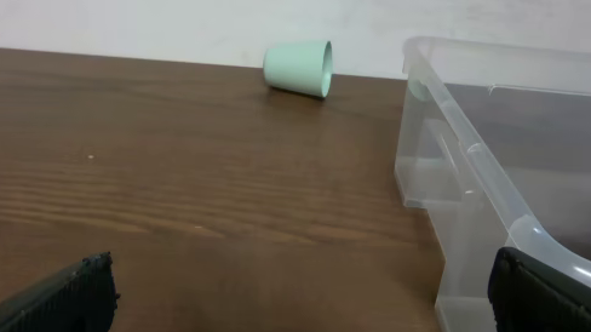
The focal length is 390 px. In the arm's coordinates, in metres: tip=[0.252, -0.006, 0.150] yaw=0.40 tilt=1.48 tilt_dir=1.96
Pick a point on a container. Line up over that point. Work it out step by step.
Container: at (538, 160)
Spot straight below the gripper: below the image
Gap right in the image ≈ 0.275 m
Gap up in the image ≈ 0.277 m
Image right, in the arm's axes = (cos(yaw), sin(yaw)) = (cos(0.40), sin(0.40)) = (0.921, 0.389)
Image up, in the arm's axes = (-sin(yaw), cos(yaw)) = (-0.389, 0.921)
Move = gap right × image right + gap up × image up = 0.275 × (0.921, 0.389) + 0.277 × (-0.389, 0.921) = (0.146, 0.362) m
Target = tip + move = (0.252, -0.006) + (0.146, 0.362) = (0.398, 0.356) m
Length of the move = √(0.146² + 0.362²) = 0.390 m
Lined up already (within 0.02 m)? 0.390 ≥ 0.02, so no
